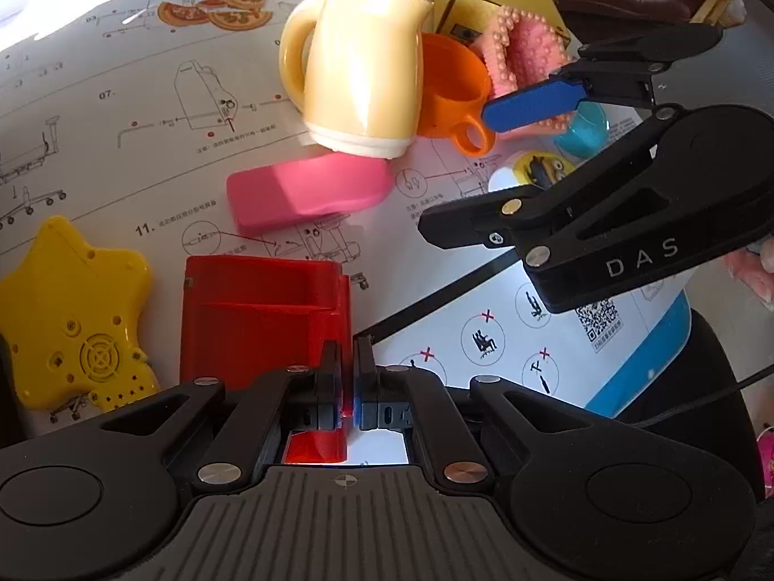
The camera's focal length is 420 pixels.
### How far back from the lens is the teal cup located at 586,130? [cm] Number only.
29.2

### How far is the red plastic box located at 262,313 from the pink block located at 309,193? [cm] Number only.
8.0

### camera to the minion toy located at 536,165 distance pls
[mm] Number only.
242

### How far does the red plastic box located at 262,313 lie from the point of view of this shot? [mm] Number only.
167

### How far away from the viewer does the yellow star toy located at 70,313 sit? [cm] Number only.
16.3

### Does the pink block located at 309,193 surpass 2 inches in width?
no

